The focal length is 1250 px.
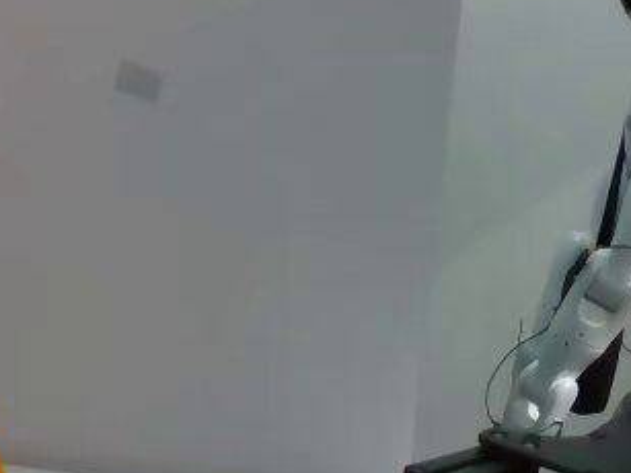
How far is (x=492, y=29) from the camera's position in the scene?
7.860 feet

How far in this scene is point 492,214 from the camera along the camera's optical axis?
2.42 m

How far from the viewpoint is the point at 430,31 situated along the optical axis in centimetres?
79.5

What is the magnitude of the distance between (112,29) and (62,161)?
0.09 metres

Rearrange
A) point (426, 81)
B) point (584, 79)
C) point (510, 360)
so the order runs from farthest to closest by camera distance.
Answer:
1. point (584, 79)
2. point (510, 360)
3. point (426, 81)

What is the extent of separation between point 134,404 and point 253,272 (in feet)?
0.40

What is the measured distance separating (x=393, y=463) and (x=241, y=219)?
0.617 feet

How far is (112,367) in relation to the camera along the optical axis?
0.83 metres

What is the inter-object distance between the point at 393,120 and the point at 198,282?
165 millimetres

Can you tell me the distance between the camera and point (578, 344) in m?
1.90

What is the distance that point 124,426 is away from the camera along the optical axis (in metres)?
0.83

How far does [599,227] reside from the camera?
6.726ft

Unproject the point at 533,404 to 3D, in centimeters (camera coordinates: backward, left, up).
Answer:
(-194.3, -33.9, -26.1)

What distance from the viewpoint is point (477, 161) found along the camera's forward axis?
2.41 meters

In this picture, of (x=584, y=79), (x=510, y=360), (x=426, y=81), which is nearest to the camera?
(x=426, y=81)

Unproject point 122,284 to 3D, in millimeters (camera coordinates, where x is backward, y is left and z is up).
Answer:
(-828, 128, -32)

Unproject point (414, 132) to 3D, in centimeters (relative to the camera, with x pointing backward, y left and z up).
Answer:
(-79.9, -6.2, 6.6)

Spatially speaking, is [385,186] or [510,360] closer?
[385,186]

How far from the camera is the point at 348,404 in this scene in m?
0.81

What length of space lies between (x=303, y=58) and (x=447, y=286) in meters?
1.68

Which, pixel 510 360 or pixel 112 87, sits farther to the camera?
pixel 510 360

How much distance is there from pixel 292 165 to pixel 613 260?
1.17m

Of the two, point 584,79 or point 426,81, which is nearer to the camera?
point 426,81
